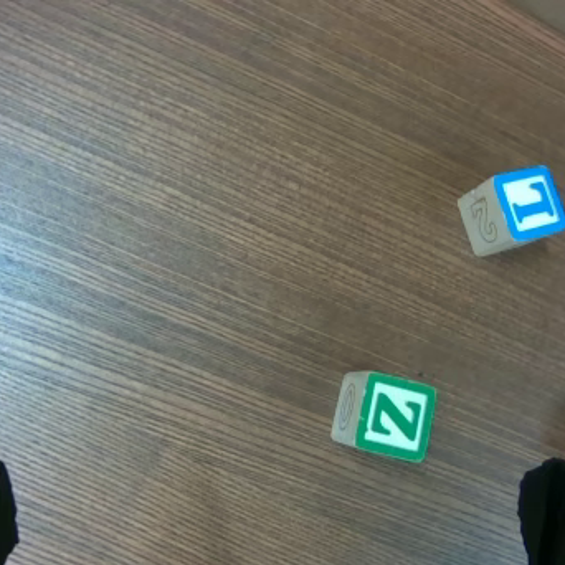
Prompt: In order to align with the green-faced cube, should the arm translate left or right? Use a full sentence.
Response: Measured against the claw, the green-faced cube lies right.

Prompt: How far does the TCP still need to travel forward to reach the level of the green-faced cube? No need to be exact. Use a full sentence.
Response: The along-axis distance from the fingertips to the green-faced cube works out to 97 mm.

